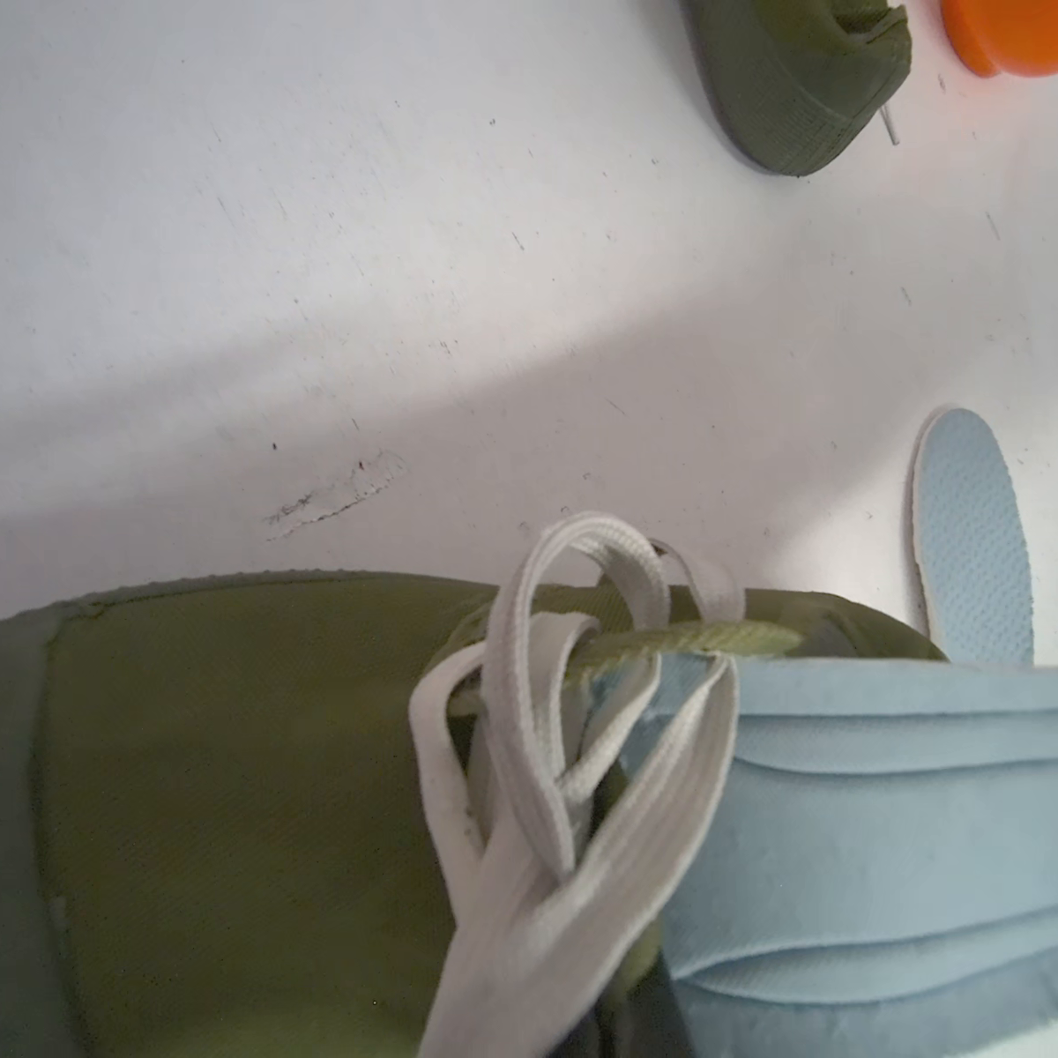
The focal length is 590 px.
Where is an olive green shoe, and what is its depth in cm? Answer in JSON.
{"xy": [802, 63], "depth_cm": 21.4}
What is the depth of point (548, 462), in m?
0.200
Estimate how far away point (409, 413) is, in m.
0.182
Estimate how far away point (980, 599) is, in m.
0.284
